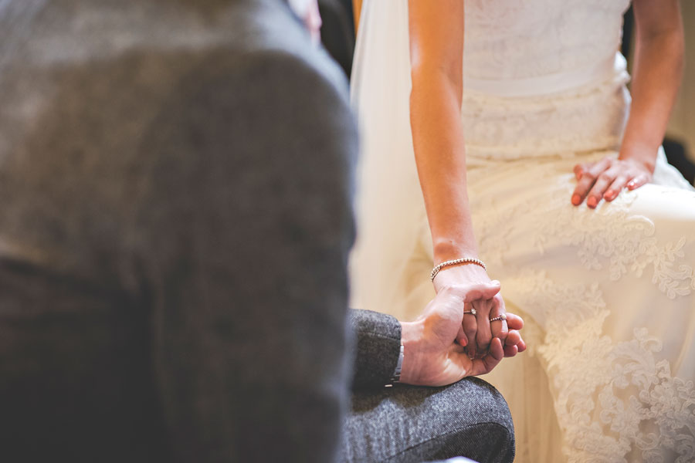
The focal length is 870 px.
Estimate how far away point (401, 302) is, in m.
1.60
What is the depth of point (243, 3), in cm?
76.3
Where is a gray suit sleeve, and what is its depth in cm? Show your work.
Pixel: (374, 348)
Endpoints: (373, 387), (375, 312)
Size in the image = sqrt((375 - 373)^2 + (387 - 312)^2) = 75 px
Real size ≈ 9.5 cm
Depth = focal length * real size / size in the image = 870 * 9.5 / 75 = 110.2 cm
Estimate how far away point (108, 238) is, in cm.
71.2
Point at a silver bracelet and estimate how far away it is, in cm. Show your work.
Pixel: (455, 262)
Endpoints: (432, 270), (482, 261)
Size in the image = sqrt((482 - 432)^2 + (270 - 261)^2) = 51 px
Real size ≈ 7.5 cm
Depth = focal length * real size / size in the image = 870 * 7.5 / 51 = 127.9 cm
